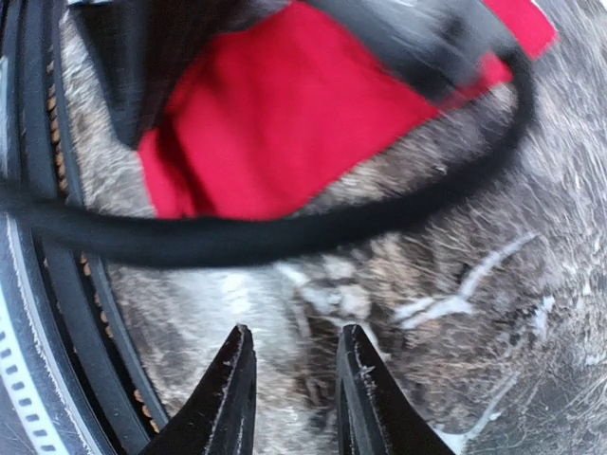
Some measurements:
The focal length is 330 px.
- nearer item, pixel (39,57) vs pixel (185,245): Pixel (185,245).
- estimated depth of pixel (146,211): 13.2 centimeters.
- pixel (388,90) depth: 11.4 centimeters.
